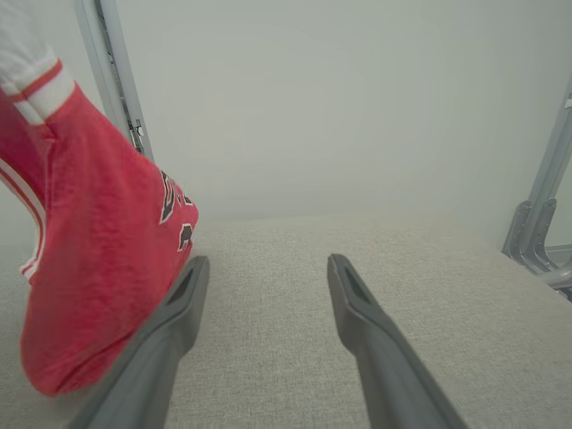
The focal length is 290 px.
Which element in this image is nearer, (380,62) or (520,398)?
(520,398)

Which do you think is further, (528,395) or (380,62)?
(380,62)

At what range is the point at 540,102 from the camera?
0.705 m

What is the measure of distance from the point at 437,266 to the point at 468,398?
0.536 feet

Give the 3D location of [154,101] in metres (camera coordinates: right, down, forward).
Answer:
(-0.287, -0.245, 0.635)

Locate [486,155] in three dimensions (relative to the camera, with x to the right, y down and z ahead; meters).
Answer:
(0.481, -0.140, 0.747)

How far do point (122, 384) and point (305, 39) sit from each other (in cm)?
68.6

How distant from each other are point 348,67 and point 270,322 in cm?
57.9

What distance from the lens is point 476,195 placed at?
789 mm

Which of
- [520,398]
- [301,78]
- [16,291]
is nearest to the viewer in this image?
[520,398]

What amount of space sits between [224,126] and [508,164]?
695 millimetres

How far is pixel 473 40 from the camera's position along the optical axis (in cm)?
64.5

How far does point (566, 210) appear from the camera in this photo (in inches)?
31.76

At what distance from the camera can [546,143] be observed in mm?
746

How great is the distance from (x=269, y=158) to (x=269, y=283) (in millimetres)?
452

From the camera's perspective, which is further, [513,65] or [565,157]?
[565,157]

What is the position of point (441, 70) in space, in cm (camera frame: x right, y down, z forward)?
(32.8, -30.4, 66.3)

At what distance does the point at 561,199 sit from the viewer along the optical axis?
2.630ft

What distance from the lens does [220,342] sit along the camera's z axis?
9.11 inches

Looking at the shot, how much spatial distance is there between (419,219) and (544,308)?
0.652 ft

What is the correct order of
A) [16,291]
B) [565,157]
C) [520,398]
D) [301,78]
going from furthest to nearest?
[565,157], [301,78], [16,291], [520,398]

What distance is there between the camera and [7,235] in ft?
2.297

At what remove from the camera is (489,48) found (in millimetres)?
653
